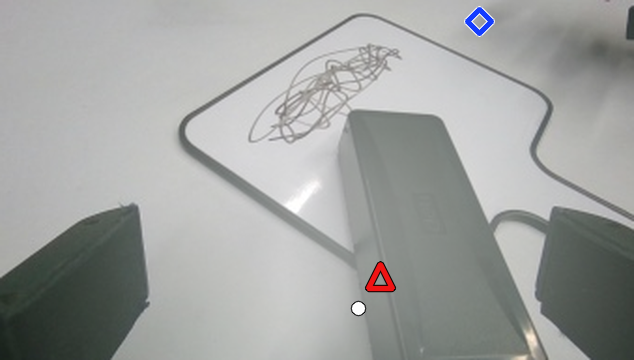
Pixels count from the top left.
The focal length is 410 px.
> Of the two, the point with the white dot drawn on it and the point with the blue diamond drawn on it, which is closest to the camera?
point with the white dot drawn on it
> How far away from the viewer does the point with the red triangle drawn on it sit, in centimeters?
14.2
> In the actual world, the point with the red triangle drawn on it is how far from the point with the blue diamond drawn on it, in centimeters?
30.6
